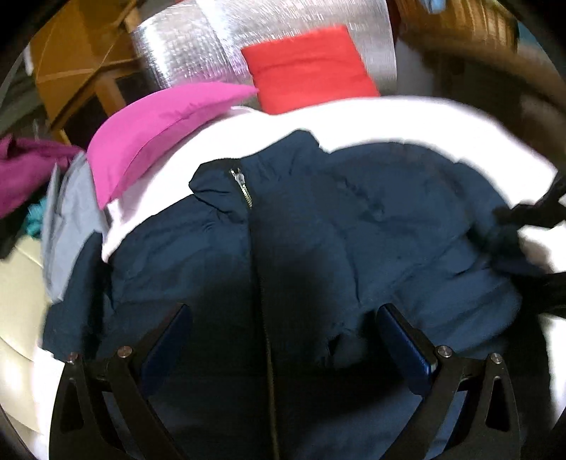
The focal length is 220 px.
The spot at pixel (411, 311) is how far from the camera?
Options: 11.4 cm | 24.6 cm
11.4 cm
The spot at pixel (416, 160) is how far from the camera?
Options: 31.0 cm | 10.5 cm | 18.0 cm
18.0 cm
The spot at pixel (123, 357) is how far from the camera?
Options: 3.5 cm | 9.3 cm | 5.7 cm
5.7 cm
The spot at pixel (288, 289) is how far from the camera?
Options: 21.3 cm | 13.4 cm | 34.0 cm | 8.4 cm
13.4 cm
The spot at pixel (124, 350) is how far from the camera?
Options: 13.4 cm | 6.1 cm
6.1 cm
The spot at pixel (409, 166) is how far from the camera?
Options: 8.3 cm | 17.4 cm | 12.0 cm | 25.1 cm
17.4 cm
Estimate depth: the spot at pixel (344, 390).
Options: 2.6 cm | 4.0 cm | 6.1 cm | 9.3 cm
9.3 cm
